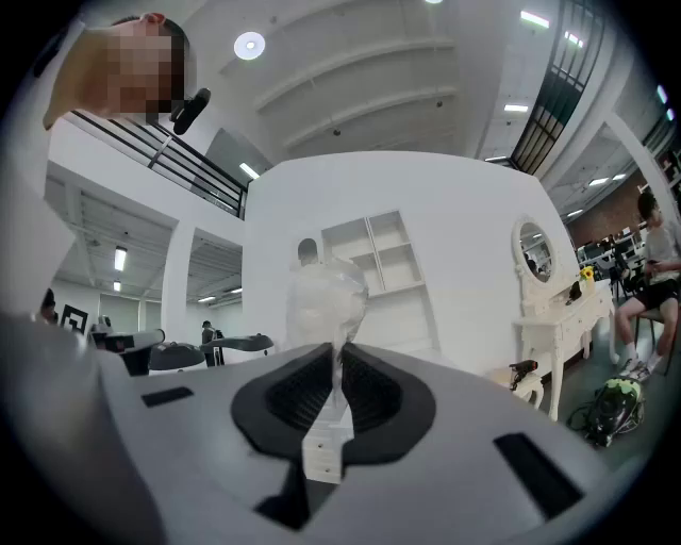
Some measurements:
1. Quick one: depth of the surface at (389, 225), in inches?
Roughly 56.4 in.
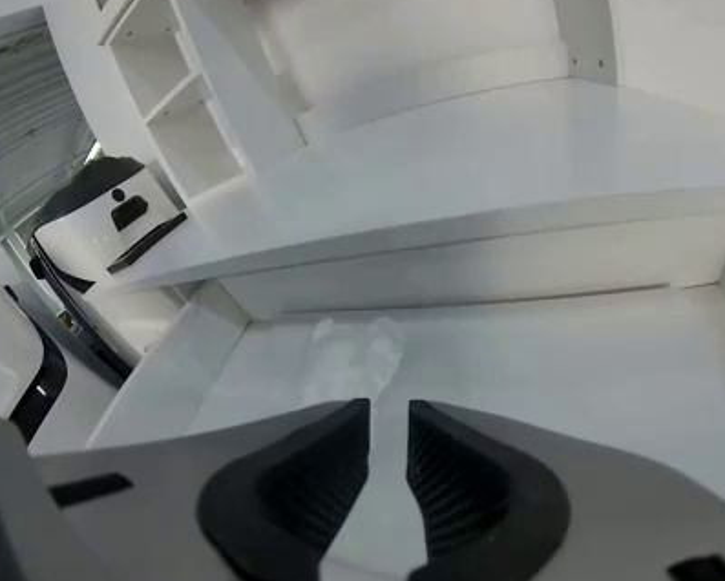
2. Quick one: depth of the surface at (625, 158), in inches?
Roughly 4.4 in.
